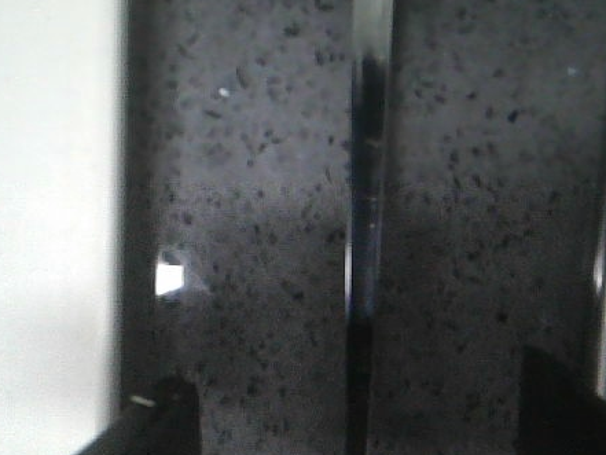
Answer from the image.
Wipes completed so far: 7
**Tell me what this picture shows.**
It shows a close view of a dark, speckled surface with a shiny strip down the middle and a pale area on the left.

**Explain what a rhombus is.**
A rhombus is a four-sided flat shape whose sides are all the same length.

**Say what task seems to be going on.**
It isn't clear, but the gripper may be positioned over a shiny bar on a speckled surface.

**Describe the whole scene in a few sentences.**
A dark grey surface with black speckles fills most of the view, with a shiny, narrow strip or bar running from top to bottom near the middle. A pale white area runs along the left side, and a small bright patch of light shows on the dark surface. Dark, blurry shapes that are probably the gripper's fingers poke in at the two lower corners.

**What's the depth of the point near (363, 198) in this frame?**
139 millimeters

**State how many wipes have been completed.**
7 wipes

**What distance separates the surface at (454, 209) from the camera?**
139 millimeters

